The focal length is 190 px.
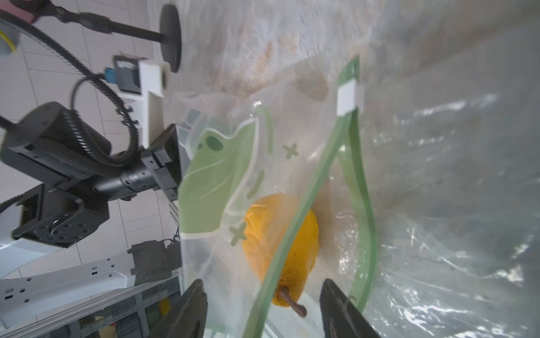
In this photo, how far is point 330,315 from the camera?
80 millimetres

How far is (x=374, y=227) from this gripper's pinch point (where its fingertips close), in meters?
0.092

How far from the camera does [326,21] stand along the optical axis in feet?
0.462

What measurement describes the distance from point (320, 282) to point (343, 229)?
63 mm

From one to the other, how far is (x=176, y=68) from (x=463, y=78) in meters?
0.463

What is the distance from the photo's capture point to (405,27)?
4.16 inches

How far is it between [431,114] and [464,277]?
8.4 cm

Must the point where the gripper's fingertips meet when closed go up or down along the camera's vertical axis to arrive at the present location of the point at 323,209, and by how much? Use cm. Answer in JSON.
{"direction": "up", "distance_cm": 2.4}

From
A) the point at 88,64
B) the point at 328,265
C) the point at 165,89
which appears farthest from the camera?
the point at 88,64

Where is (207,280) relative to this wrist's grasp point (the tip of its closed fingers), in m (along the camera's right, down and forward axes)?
(-0.047, 0.031, 0.067)

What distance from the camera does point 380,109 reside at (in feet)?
0.401

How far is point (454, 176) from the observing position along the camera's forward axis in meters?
0.100

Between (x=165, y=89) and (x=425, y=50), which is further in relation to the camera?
(x=165, y=89)

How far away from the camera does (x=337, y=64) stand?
0.139 meters

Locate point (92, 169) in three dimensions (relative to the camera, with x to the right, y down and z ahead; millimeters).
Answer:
(-198, -10, 220)

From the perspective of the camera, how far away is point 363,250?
146 mm

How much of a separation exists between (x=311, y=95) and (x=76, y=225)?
321 mm

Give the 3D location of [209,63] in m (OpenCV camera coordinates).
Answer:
(-0.084, -0.171, 0.301)

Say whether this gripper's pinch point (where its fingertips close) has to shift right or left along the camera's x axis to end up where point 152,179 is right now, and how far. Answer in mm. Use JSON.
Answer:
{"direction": "left", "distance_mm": 146}

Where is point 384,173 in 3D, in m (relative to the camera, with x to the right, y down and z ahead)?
(0.082, -0.003, 0.126)

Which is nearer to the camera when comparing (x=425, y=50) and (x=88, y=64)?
(x=425, y=50)

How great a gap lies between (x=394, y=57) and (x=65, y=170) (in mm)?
323

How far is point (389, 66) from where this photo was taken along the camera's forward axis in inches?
4.52

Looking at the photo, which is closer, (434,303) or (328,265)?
(434,303)

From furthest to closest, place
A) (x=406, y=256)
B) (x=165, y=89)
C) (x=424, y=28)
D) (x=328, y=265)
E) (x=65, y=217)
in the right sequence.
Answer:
1. (x=65, y=217)
2. (x=165, y=89)
3. (x=328, y=265)
4. (x=406, y=256)
5. (x=424, y=28)

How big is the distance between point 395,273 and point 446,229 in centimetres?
4.4

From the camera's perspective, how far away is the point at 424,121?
0.106 meters
